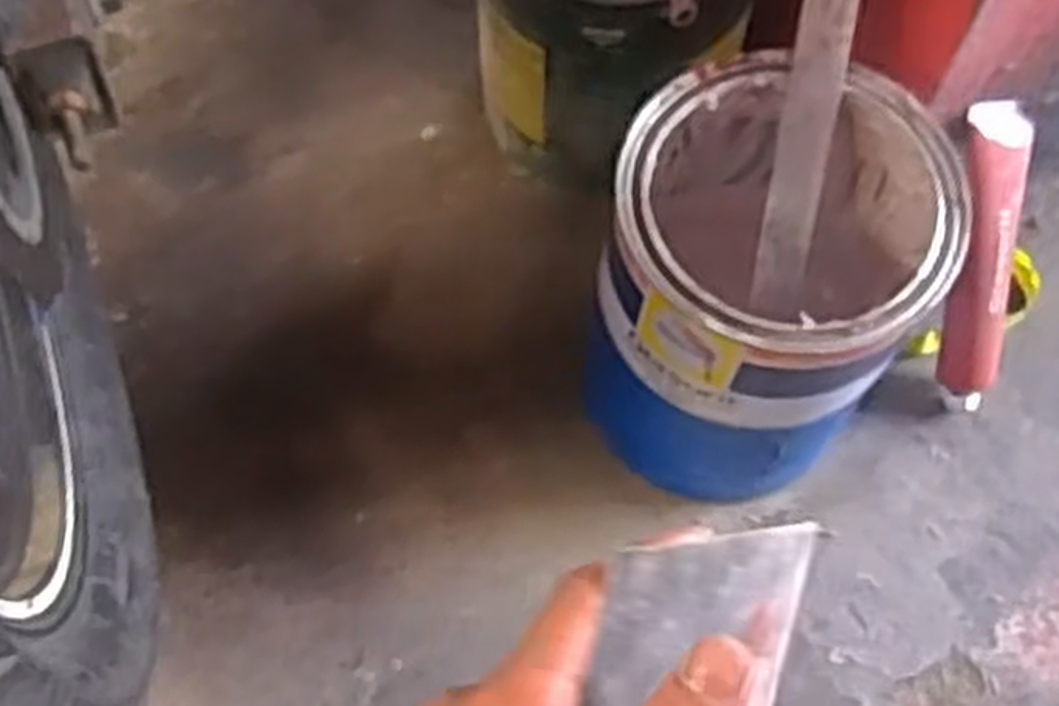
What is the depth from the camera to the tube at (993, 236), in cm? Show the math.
Edge pixels: (1003, 99), (967, 410)
Actual size across the view ≈ 18.5 cm
Apparent size = √((1003 − 967)² + (410 − 99)²) = 313 px
Focal length ≈ 1210 px
Depth = focal length × actual size / apparent size = 1210 × 18.5 / 313 = 71.5 cm
